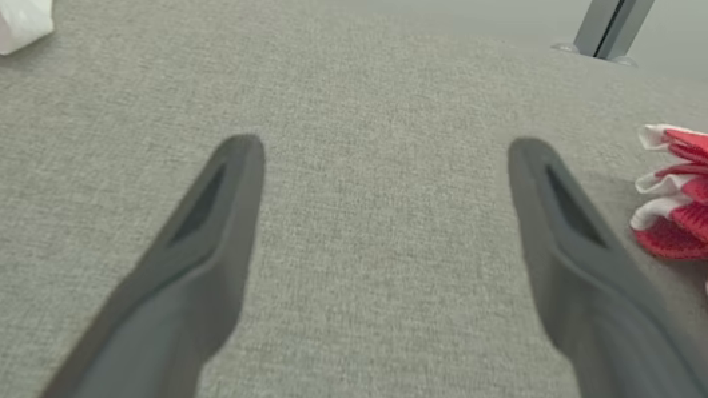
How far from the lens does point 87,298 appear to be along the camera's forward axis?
0.201m

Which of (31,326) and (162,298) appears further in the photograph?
(31,326)

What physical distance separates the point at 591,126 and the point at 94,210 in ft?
0.759

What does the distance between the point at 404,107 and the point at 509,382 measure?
14.4 cm

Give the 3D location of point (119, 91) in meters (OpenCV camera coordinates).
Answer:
(-0.096, -0.045, 0.274)

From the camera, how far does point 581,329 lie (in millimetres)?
76

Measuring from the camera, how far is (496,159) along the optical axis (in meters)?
0.284

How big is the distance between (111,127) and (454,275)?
0.462ft

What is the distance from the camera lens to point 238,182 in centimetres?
9.3

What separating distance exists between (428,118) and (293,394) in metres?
0.152

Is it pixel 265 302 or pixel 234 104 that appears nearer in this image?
pixel 265 302

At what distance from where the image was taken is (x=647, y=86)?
377mm

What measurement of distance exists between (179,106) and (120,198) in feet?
0.188

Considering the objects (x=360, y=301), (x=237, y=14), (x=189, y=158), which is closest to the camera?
(x=360, y=301)

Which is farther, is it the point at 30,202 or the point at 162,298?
the point at 30,202

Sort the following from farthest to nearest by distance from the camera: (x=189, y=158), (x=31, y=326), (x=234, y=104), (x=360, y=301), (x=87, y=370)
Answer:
(x=234, y=104), (x=189, y=158), (x=360, y=301), (x=31, y=326), (x=87, y=370)

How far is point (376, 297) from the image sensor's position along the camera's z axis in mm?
217

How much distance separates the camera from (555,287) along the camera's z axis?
0.081m

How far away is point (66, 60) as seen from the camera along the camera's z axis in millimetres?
285

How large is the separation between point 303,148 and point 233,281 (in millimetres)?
182

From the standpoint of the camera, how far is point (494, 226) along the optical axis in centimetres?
25.0

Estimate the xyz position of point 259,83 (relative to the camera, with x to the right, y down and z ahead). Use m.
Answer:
(-0.043, -0.053, 0.298)

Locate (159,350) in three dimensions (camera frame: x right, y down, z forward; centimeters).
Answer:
(-2.0, 1.6, 7.4)
